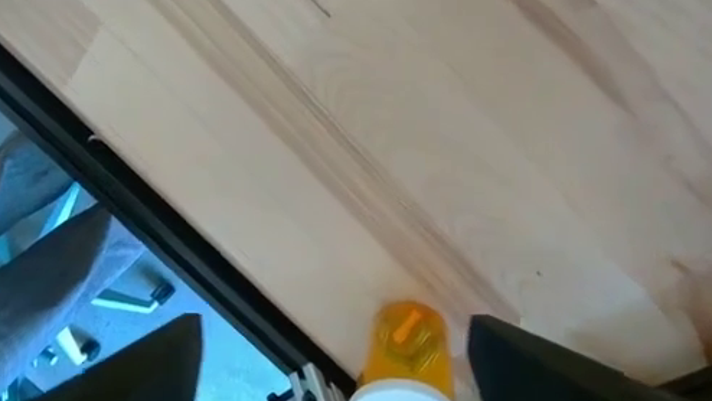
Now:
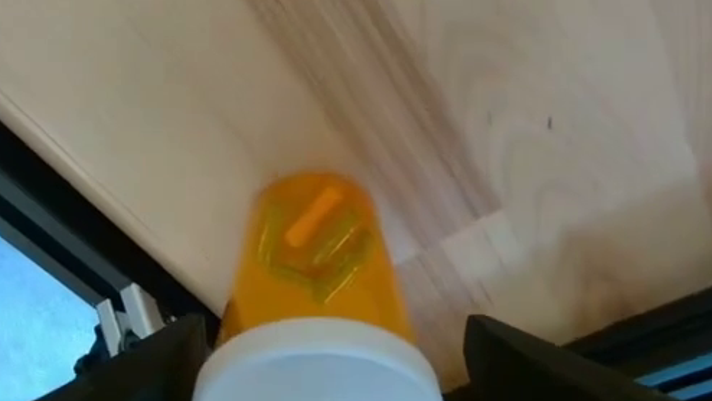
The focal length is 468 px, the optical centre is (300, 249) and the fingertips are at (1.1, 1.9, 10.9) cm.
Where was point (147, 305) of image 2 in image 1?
[317, 375]
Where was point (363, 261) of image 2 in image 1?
[436, 352]
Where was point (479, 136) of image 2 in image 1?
[500, 283]
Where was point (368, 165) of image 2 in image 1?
[437, 299]
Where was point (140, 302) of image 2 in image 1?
[313, 373]
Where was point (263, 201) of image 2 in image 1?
[379, 317]
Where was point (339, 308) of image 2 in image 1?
[422, 377]
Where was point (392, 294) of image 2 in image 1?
[447, 373]
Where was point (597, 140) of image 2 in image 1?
[572, 280]
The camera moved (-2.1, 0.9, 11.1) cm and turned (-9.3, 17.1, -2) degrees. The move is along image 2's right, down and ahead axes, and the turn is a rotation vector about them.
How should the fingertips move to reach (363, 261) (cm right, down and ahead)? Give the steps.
Match in image 1: (436, 352)
Lens distortion: small
Without the rotation = (436, 352) rotated by (9.3, -17.1, 2) degrees = (289, 274)
Shift in x = 289 - 363 = -74 px
Pixels from centre = 289 - 300 = -11 px
Depth = (focal length * move right - pixels from centre * move ahead) / shift = (468 * (-2.1) - (-11) * 11.1) / (-74) = (-982.8 - (-122.1)) / (-74) = -860.7 / (-74) = 11.6 cm
Right of the camera = (x - centre x) * depth / focal length = (363 - 300) * 11.6 / 468 = 1.6 cm
Down from the camera = (y - centre y) * depth / focal length = (261 - 249) * 11.6 / 468 = 0.3 cm
Offset = (right, down, depth) - fingertips = (1.6, 0.3, 11.6) - (1.1, 1.9, 10.9) = (0.5, -1.6, 0.7) cm
Would closing now pinch that exact spot? maybe
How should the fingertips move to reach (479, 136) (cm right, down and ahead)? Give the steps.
Match in image 1: (500, 283)
Lens distortion: small
Without the rotation = (500, 283) rotated by (9.3, -17.1, 2) degrees = (349, 211)
Shift in x = 349 - 479 = -130 px
Pixels from centre = 349 - 300 = 49 px
Depth = (focal length * move right - pixels from centre * move ahead) / shift = (468 * (-2.1) - 49 * 11.1) / (-130) = (-982.8 - 543.9) / (-130) = -1526.7 / (-130) = 11.7 cm
Right of the camera = (x - centre x) * depth / focal length = (479 - 300) * 11.7 / 468 = 4.5 cm
Down from the camera = (y - centre y) * depth / focal length = (136 - 249) * 11.7 / 468 = -2.8 cm
Offset = (right, down, depth) - fingertips = (4.5, -2.8, 11.7) - (1.1, 1.9, 10.9) = (3.4, -4.7, 0.8) cm
Would closing now pinch that exact spot? no
